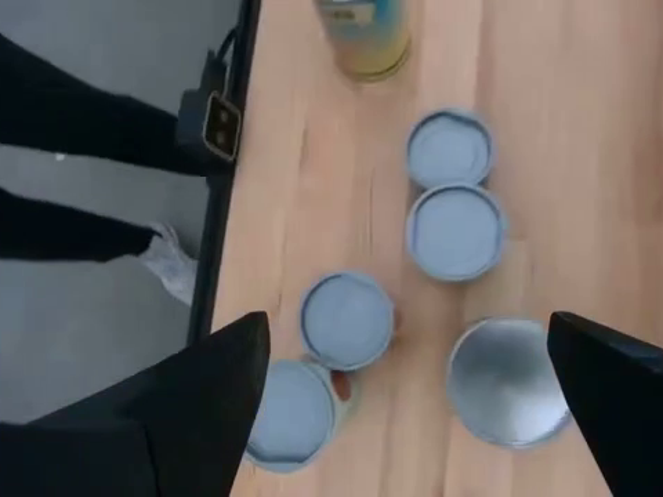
To line the gripper up with the silver-topped can @ [504, 383], it needs to move 5.6 centimetres right.
From the viewpoint of this photo, the silver-topped can @ [504, 383] is 23.0 centimetres away.
On the wrist cam picture, the silver-topped can @ [504, 383] is away from where the fingers aim, vertically, by 8.8 centimetres down.
